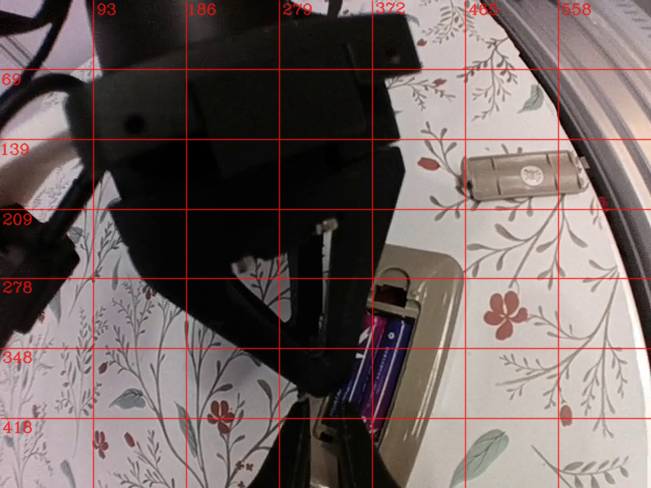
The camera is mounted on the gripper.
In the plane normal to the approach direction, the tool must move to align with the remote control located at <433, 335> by 37 mm to the right and 10 mm up.
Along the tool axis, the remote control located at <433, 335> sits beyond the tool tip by 23 mm.
